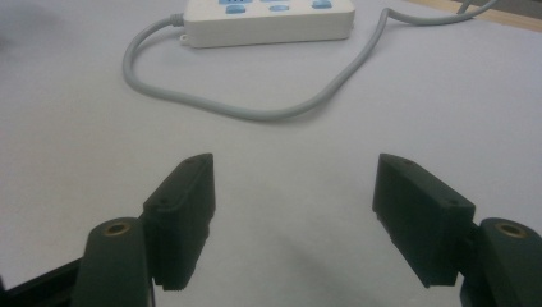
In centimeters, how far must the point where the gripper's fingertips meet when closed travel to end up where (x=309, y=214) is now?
6.0

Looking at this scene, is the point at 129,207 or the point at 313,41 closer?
the point at 129,207

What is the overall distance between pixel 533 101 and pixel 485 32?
0.11 meters

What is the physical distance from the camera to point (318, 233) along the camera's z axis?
15.6 cm

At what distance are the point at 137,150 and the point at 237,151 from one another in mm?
71

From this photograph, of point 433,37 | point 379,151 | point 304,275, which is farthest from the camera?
point 433,37

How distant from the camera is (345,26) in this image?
0.894ft

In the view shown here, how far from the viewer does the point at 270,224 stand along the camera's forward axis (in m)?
0.16

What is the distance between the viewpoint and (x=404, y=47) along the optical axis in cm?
27.6

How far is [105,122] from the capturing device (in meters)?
0.21

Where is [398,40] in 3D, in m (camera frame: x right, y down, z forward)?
(0.132, -0.117, 0.285)

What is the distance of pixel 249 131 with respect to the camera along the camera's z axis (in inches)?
8.11

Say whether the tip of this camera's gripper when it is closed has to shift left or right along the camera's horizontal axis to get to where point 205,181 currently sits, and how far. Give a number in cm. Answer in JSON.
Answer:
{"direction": "left", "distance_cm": 2.9}

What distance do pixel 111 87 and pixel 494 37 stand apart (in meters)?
0.38

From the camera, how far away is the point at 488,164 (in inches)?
7.30

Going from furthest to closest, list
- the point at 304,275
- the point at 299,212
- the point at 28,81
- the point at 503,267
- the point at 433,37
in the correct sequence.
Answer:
the point at 433,37 → the point at 28,81 → the point at 299,212 → the point at 304,275 → the point at 503,267

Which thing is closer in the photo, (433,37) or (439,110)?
(439,110)

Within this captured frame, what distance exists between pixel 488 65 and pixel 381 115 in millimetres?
134

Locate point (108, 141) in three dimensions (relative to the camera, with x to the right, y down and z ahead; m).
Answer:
(-0.118, -0.009, 0.201)

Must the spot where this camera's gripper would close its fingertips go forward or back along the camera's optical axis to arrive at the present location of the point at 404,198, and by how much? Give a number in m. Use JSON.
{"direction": "back", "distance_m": 0.031}

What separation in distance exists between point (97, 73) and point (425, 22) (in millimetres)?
339

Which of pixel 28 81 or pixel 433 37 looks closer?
pixel 28 81

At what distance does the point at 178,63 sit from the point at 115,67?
60 millimetres

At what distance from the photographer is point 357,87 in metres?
0.24

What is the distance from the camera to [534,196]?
170mm

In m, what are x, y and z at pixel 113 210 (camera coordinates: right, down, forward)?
(-0.094, 0.034, 0.165)

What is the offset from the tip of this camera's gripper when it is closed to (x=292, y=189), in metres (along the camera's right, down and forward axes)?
(0.005, 0.016, 0.062)
